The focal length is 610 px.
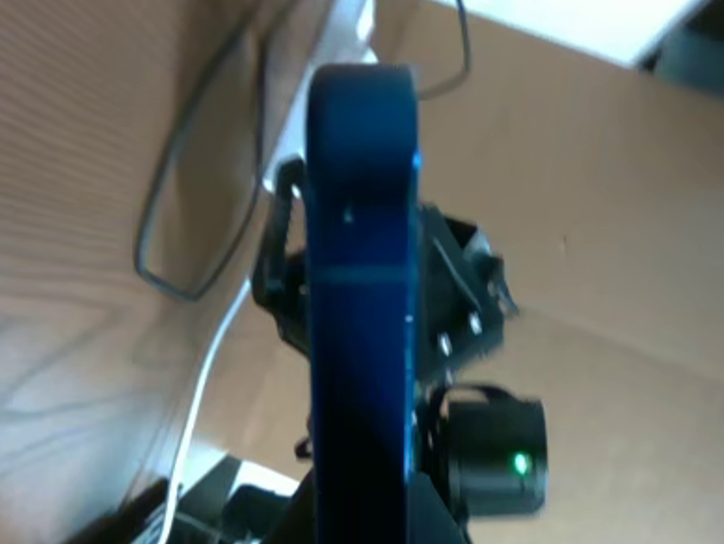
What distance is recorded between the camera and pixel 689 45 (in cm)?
106.2

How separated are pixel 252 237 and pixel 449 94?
51.0 centimetres

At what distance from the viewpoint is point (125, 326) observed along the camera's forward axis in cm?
40.0

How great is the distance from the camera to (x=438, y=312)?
28.1 centimetres

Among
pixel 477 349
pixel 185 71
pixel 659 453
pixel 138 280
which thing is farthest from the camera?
pixel 659 453

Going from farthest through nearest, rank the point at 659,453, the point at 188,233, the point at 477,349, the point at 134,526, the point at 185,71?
the point at 659,453, the point at 134,526, the point at 188,233, the point at 185,71, the point at 477,349

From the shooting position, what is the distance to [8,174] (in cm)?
23.6

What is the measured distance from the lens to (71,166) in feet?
0.90

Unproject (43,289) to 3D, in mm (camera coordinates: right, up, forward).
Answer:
(-152, -8, 290)

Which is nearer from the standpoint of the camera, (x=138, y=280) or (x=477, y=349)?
(x=477, y=349)

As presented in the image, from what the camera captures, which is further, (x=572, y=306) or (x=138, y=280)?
(x=572, y=306)

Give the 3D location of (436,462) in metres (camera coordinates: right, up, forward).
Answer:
(0.044, -0.113, 0.353)

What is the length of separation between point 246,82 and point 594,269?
0.69 meters

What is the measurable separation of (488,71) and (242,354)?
0.58 m

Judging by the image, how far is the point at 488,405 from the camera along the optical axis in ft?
1.18

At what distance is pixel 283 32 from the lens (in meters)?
0.47

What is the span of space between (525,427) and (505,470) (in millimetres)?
27

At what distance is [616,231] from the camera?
94.5 centimetres

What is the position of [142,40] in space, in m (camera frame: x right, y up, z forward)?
(-0.104, 0.109, 0.289)

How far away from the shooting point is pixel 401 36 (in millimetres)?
989

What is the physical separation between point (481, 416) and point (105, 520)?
1.172ft

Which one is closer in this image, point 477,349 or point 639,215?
point 477,349

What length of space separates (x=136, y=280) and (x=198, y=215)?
8.1 centimetres
